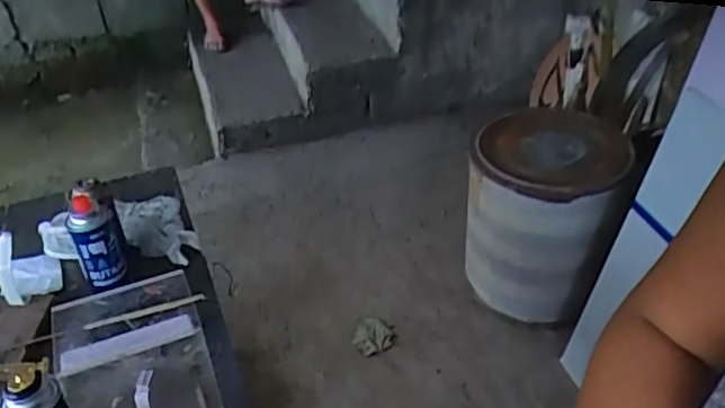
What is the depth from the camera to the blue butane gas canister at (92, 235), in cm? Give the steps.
Opposite edges: (78, 180), (113, 287)
Actual size across the line of sight ≈ 18.0 cm
Apparent size = sqrt((113 - 78)^2 + (287 - 180)^2) = 113 px
Focal length ≈ 660 px
Depth = focal length * actual size / apparent size = 660 * 18.0 / 113 = 105.1 cm
